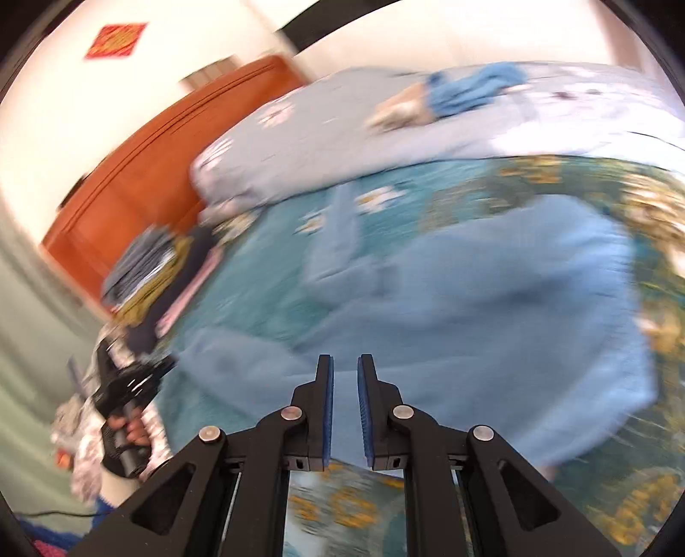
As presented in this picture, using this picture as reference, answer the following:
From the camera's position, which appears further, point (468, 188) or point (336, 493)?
point (468, 188)

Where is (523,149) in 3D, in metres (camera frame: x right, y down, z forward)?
(0.278, -0.221, 0.285)

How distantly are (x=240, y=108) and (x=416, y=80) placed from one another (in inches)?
35.39

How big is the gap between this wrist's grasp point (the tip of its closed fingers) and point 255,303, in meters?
0.329

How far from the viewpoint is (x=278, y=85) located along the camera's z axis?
1169 mm

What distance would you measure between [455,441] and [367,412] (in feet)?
0.103

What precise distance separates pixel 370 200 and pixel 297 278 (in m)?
0.186

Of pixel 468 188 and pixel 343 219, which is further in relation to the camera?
pixel 343 219

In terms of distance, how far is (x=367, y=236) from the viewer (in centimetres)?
37.3

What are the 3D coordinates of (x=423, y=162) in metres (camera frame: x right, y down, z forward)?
(0.151, -0.241, 0.423)

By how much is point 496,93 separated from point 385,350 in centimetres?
59.4

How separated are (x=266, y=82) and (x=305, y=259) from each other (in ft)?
4.656

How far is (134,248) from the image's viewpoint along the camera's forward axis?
0.513 metres

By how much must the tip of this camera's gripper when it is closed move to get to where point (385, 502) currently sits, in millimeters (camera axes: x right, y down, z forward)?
(30, 114, 14)

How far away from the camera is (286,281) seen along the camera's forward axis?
16.33 inches

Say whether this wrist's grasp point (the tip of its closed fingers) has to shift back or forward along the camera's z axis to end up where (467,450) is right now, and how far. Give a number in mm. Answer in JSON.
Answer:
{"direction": "back", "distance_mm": 68}

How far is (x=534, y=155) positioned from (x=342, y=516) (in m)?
0.498

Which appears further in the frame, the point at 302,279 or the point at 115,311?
the point at 115,311

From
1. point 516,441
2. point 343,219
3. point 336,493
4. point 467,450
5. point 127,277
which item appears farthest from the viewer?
point 127,277

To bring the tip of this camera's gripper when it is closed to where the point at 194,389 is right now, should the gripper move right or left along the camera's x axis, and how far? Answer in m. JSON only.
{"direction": "left", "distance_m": 0.228}

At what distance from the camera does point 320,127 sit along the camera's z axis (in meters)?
0.897

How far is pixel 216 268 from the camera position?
656 millimetres

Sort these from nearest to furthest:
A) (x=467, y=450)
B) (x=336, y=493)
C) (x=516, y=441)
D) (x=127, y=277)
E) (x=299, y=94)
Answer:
1. (x=467, y=450)
2. (x=516, y=441)
3. (x=336, y=493)
4. (x=127, y=277)
5. (x=299, y=94)

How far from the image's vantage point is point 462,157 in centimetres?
36.4

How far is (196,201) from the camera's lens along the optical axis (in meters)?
0.969

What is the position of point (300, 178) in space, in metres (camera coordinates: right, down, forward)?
(-0.104, -0.290, 0.609)

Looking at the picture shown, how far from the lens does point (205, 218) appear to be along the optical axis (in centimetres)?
95.1
